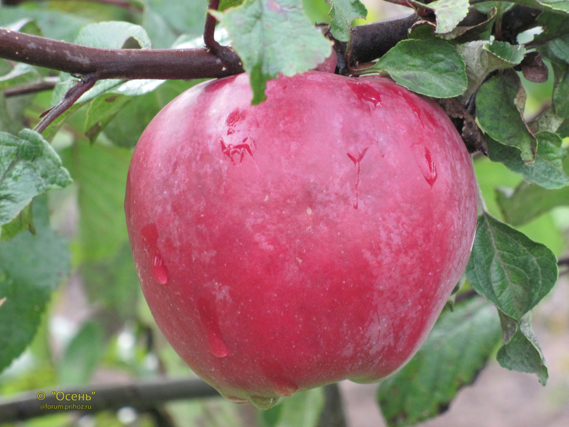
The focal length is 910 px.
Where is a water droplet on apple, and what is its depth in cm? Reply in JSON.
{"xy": [357, 170], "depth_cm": 21.2}
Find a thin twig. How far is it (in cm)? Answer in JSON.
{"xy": [66, 101], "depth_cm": 22.0}
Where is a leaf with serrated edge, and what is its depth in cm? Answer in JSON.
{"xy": [509, 267], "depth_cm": 24.6}
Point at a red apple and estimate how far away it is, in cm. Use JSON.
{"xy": [299, 228], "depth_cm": 20.9}
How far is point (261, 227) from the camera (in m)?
0.210
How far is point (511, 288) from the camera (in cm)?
24.4
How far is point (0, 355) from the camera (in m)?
0.337
